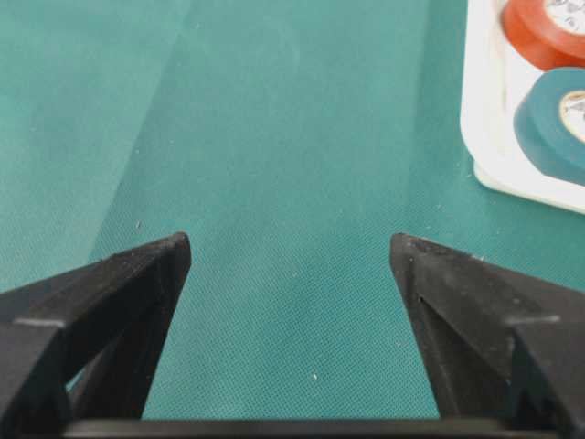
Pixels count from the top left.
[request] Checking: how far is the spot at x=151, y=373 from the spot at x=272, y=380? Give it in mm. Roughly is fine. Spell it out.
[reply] one hundred twenty-six millimetres
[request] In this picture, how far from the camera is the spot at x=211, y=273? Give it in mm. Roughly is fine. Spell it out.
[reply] two hundred sixty-five millimetres
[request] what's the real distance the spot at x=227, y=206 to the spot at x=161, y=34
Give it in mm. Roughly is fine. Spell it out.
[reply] one hundred eleven millimetres
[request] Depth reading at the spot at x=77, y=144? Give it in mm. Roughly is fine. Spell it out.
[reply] two hundred eighty-two millimetres
